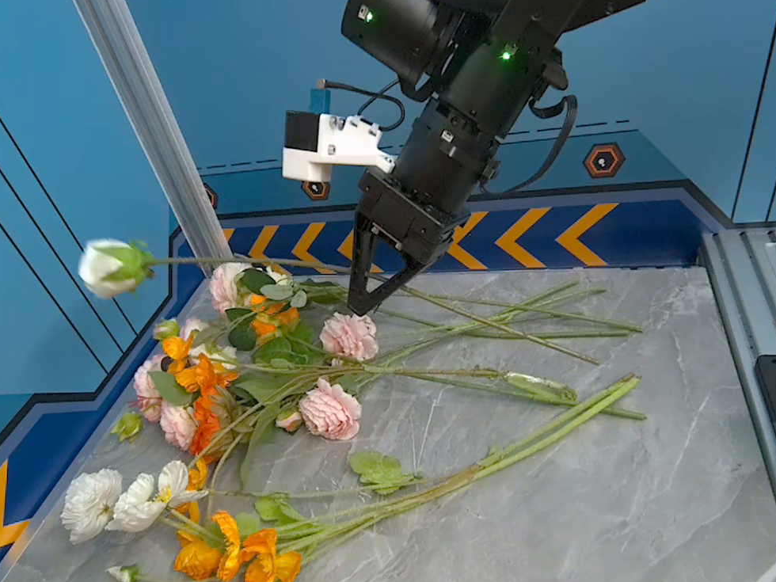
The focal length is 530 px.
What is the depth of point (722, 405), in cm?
50.5
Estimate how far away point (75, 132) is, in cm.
67.8
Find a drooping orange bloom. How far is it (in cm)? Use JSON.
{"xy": [275, 567], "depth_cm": 44.1}
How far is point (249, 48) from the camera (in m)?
0.687
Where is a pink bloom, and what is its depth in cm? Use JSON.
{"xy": [328, 408], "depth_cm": 55.2}
